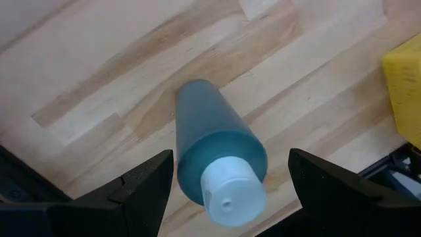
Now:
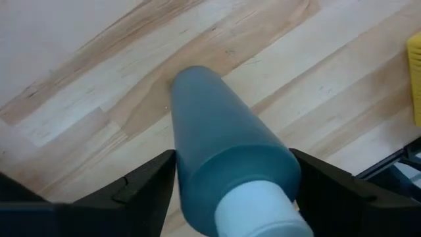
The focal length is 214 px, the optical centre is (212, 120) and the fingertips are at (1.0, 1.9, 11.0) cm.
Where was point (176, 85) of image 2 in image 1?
[180, 95]
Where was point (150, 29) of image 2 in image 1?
[162, 49]
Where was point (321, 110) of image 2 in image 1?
[310, 119]
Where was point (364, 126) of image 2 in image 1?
[350, 134]
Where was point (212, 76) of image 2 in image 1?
[211, 87]
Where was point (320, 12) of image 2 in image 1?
[304, 35]
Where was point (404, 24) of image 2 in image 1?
[377, 45]
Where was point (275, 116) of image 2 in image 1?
[268, 122]
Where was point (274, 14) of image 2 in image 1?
[265, 36]
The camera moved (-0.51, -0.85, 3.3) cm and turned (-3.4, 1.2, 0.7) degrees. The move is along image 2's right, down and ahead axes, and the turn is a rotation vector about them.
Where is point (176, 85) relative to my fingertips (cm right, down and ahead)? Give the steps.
Same point in image 1: (180, 95)
Lens distortion: small
Corrected for the turn = (180, 95) rotated by (3.4, -1.2, -0.7) degrees = (175, 82)
Parallax in y = 82 - 85 = -3 px, too small to triangulate
Estimated depth ≈ 17.5 cm
Right of the camera = (x - centre x) * depth / focal length = (176 - 212) * 17.5 / 214 = -2.9 cm
Down from the camera = (y - centre y) * depth / focal length = (85 - 120) * 17.5 / 214 = -2.9 cm
From the fingertips = (right, down, depth) - fingertips = (-2.9, -2.9, 17.5) - (1.0, 1.9, 11.0) = (-3.9, -4.8, 6.5) cm
Would the fingertips close on that exact spot? no
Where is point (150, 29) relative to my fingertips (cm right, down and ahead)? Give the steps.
Same point in image 1: (162, 49)
Lens distortion: small
Corrected for the turn = (162, 49) rotated by (3.4, -1.2, -0.7) degrees = (155, 35)
Parallax in y = 35 - 29 = 6 px, too small to triangulate
Estimated depth ≈ 17.3 cm
Right of the camera = (x - centre x) * depth / focal length = (150 - 212) * 17.3 / 214 = -5.0 cm
Down from the camera = (y - centre y) * depth / focal length = (29 - 120) * 17.3 / 214 = -7.4 cm
From the fingertips = (right, down, depth) - fingertips = (-5.0, -7.4, 17.3) - (1.0, 1.9, 11.0) = (-6.0, -9.3, 6.3) cm
Would the fingertips close on that exact spot? no
